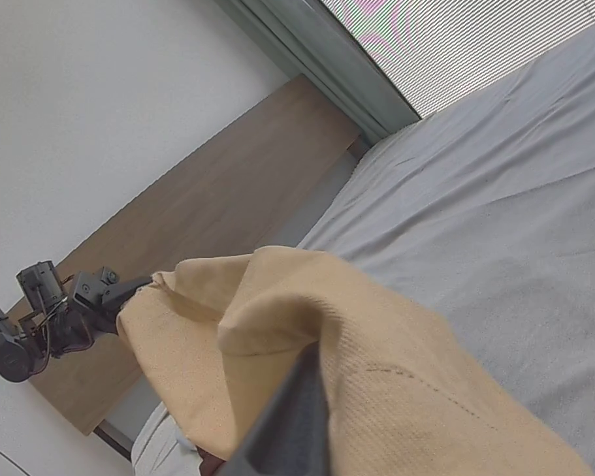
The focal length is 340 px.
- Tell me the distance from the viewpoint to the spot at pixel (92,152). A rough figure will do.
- Approx. 41 in.
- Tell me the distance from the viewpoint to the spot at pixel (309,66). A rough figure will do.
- Approx. 52 in.
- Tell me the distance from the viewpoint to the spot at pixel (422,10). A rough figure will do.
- Approx. 39 in.
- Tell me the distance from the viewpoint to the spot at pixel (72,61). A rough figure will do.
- Approx. 41 in.
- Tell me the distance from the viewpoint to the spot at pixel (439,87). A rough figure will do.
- Approx. 47 in.
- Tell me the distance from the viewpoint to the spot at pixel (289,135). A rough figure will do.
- Approx. 52 in.
